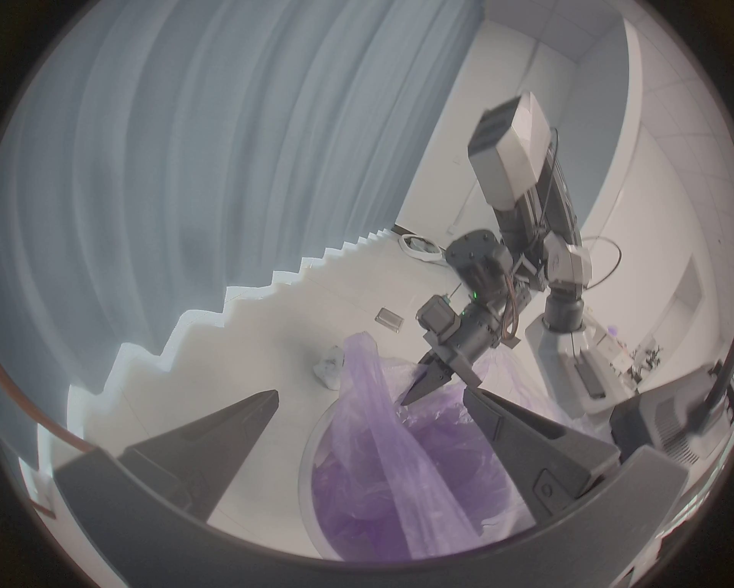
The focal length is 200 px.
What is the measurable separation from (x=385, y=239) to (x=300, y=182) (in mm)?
1271

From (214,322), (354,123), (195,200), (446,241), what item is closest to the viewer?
(195,200)

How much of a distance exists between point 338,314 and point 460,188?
179.3cm

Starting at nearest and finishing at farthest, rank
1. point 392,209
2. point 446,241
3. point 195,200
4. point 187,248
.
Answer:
point 195,200 → point 187,248 → point 392,209 → point 446,241

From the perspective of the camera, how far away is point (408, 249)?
66.28 inches

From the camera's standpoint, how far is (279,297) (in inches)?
28.93

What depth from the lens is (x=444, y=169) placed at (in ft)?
5.50

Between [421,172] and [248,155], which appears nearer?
[248,155]

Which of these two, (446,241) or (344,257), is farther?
(446,241)

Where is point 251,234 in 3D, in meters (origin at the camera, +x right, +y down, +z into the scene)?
(-0.368, -0.190, 0.567)

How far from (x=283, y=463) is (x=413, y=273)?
1.32 meters

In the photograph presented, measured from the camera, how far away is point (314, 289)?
85.3 cm

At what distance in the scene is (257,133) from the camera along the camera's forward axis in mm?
390

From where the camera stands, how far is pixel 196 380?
382 millimetres

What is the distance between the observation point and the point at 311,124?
19.11 inches

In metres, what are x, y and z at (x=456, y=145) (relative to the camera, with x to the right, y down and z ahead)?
(0.863, -1.421, 1.521)

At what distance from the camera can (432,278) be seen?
1476 mm

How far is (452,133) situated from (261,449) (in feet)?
7.96

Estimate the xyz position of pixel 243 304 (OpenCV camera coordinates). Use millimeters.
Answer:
(-440, 35, 640)

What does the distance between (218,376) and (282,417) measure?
7.89 inches

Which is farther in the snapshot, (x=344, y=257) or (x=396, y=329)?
(x=344, y=257)

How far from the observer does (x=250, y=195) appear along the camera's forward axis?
0.49 metres

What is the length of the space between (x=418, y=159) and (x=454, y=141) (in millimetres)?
415
